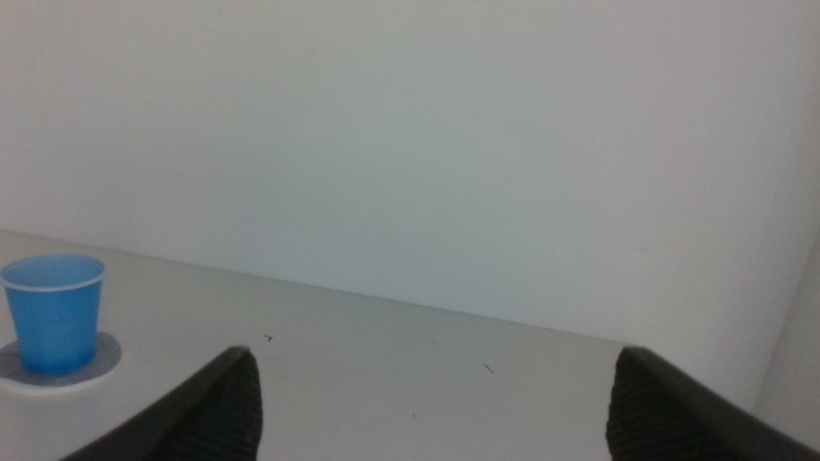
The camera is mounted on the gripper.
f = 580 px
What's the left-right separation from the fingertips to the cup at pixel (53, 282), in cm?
Probably 28.0 cm to the left.
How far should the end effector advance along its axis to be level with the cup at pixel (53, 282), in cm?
The cup at pixel (53, 282): 30.1 cm.
